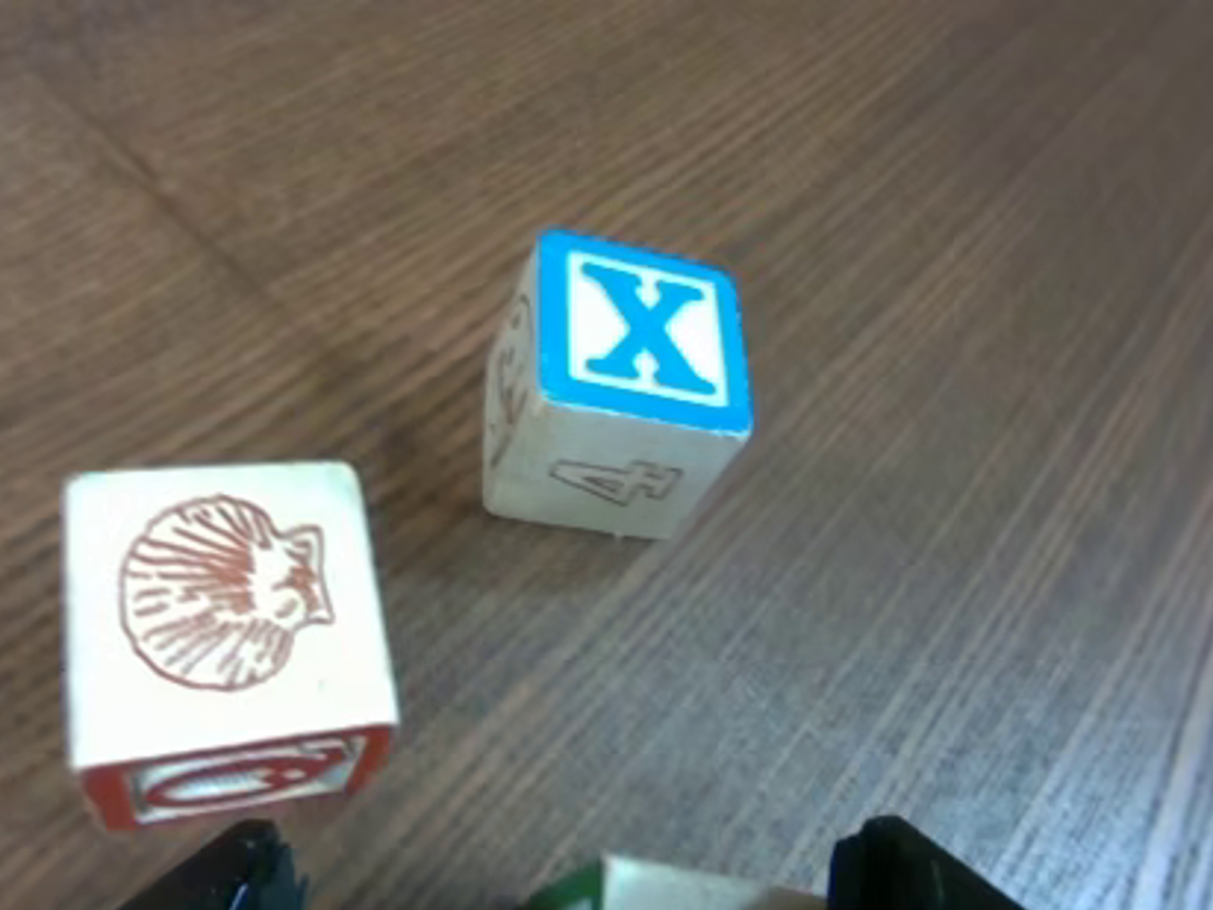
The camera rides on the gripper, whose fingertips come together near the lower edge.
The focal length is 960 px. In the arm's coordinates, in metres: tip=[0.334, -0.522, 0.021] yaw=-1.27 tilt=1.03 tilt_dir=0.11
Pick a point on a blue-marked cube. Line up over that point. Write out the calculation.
Blue-marked cube: at (619, 410)
Where the gripper would land: (562, 876)
Error right in the image: about 0.004 m
Error up in the image: about 0.055 m
Image right, in the arm's axes = (cos(yaw), sin(yaw)) = (cos(-1.27), sin(-1.27)) = (0.296, -0.955)
Image up, in the arm's axes = (-sin(yaw), cos(yaw)) = (0.955, 0.296)
Move = error right * image right + error up * image up = 0.004 * (0.296, -0.955) + 0.055 * (0.955, 0.296) = (0.054, 0.012) m
Target = tip + move = (0.334, -0.522) + (0.054, 0.012) = (0.388, -0.510) m
Length of the move = sqrt(0.054^2 + 0.012^2) = 0.055 m
Lined up before the move (within 0.02 m)? 0.055 >= 0.02, so no
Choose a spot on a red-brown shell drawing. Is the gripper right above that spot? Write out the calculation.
Red-brown shell drawing: at (219, 575)
Where the gripper would land: (562, 876)
Error right in the image: about -0.038 m
Error up in the image: about 0.024 m
Image right, in the arm's axes = (cos(yaw), sin(yaw)) = (cos(-1.27), sin(-1.27)) = (0.296, -0.955)
Image up, in the arm's axes = (-sin(yaw), cos(yaw)) = (0.955, 0.296)
Move = error right * image right + error up * image up = -0.038 * (0.296, -0.955) + 0.024 * (0.955, 0.296) = (0.012, 0.043) m
Target = tip + move = (0.334, -0.522) + (0.012, 0.043) = (0.346, -0.479) m
Length of the move = sqrt(0.012^2 + 0.043^2) = 0.045 m
Lined up (within 0.02 m)? 0.045 >= 0.02, so no
